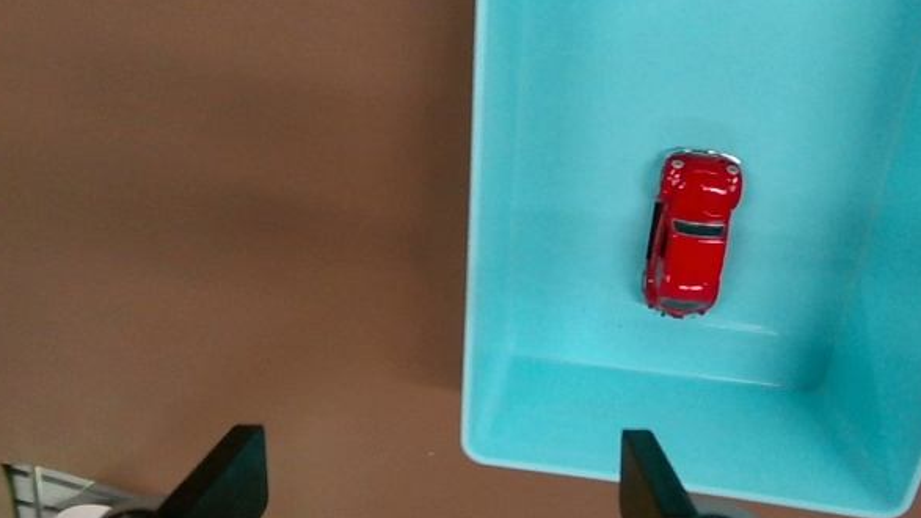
Euclidean distance, fingertips → the blue box located at x=501, y=157, in mm? Number only.
195

